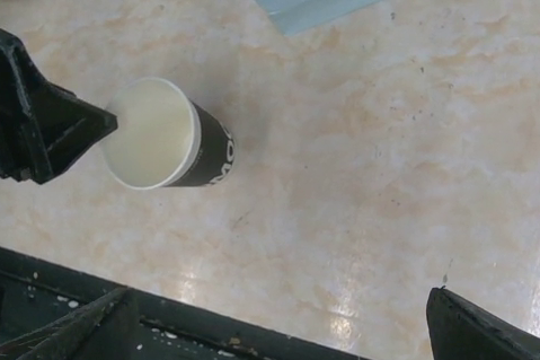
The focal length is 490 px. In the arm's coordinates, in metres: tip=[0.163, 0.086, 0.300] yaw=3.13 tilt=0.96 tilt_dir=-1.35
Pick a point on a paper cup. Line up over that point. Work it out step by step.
Paper cup: pixel (169, 147)
Spot straight below the gripper: (389, 269)
Error right in the image: about -0.177 m
Error up in the image: about 0.104 m
Image right, in the arm's axes = (cos(yaw), sin(yaw)) = (cos(3.13), sin(3.13)) = (-1.000, 0.012)
Image up, in the arm's axes = (-sin(yaw), cos(yaw)) = (-0.012, -1.000)
Move = error right * image right + error up * image up = -0.177 * (-1.000, 0.012) + 0.104 * (-0.012, -1.000) = (0.176, -0.106) m
Goal = tip + move = (0.163, 0.086) + (0.176, -0.106) = (0.339, -0.020) m
Distance to move = sqrt(0.176^2 + (-0.106)^2) = 0.205 m
Already lined up (within 0.02 m)? 0.205 >= 0.02, so no
